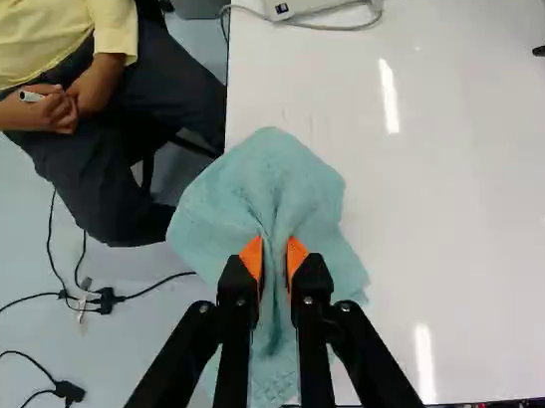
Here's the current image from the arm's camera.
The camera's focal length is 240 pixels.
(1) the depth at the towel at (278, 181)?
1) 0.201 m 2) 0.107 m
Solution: 1
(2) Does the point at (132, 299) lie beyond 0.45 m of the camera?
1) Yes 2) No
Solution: 1
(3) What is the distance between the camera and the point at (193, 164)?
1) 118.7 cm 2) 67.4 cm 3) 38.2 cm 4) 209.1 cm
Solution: 1
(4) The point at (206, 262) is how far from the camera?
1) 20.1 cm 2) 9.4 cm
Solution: 1
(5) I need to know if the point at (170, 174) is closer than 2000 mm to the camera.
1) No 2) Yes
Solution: 2
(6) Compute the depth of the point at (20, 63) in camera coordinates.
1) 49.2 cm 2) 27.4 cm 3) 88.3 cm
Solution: 1
